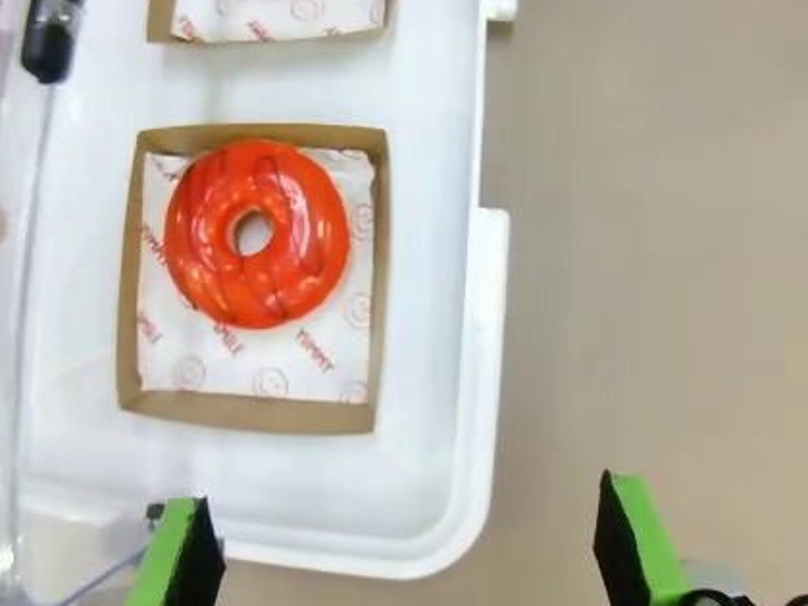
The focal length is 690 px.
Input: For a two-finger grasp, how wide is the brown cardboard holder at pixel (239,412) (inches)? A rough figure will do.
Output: 5 in
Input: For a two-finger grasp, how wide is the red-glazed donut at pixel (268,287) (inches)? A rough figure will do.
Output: 3 in
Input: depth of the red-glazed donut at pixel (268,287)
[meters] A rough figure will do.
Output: 0.32 m
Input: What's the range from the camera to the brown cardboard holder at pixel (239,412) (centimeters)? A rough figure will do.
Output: 34 cm
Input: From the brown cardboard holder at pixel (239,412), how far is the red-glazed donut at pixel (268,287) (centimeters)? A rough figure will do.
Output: 7 cm
